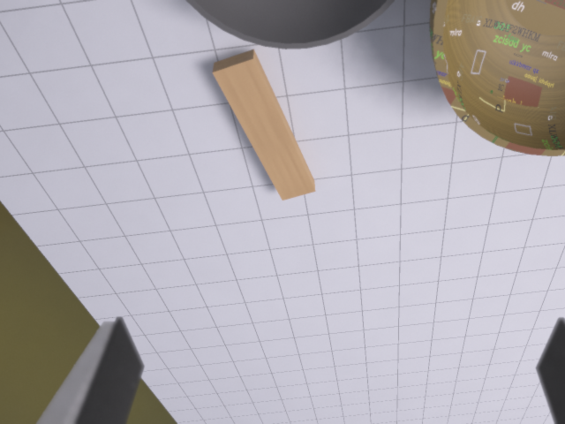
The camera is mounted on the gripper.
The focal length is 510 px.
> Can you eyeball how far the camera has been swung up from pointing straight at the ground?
46 deg
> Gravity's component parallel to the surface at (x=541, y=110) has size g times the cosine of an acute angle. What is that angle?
36 deg
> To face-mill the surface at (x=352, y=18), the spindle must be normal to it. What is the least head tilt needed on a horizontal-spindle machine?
26 deg
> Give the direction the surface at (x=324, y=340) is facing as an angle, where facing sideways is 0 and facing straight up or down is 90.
90 deg
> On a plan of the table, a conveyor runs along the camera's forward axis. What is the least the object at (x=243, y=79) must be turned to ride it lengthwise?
21 deg
